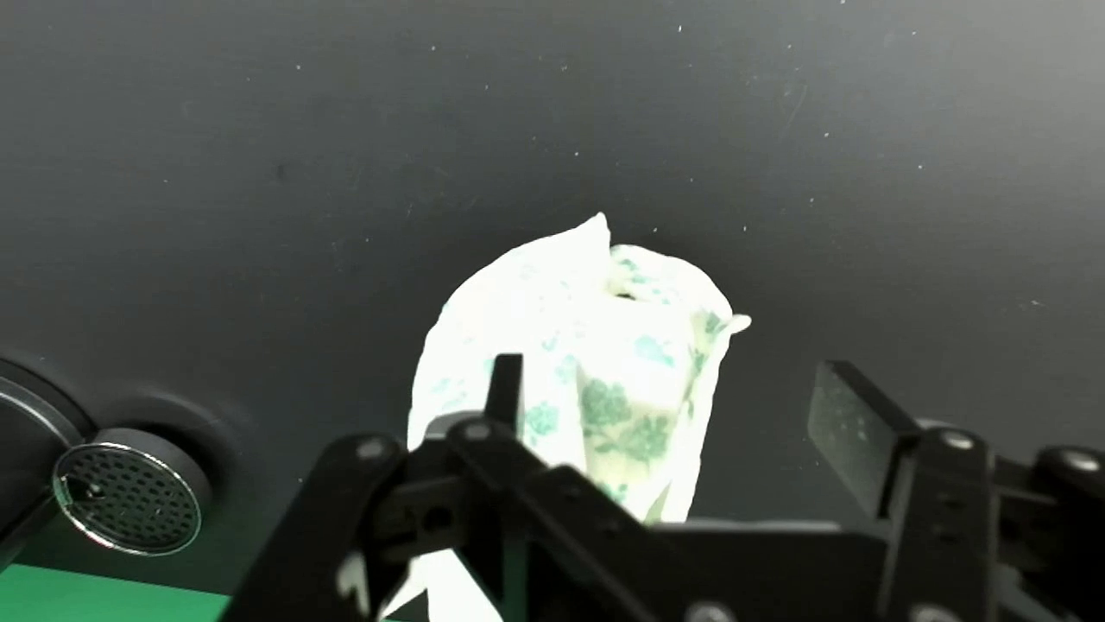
Question: How much jaw opening does the round metal strainer near <129, 498> require?
Answer: about 9.1 centimeters

Question: Guess how far the round metal strainer near <129, 498> is from the lens.
Answer: about 39.7 centimeters

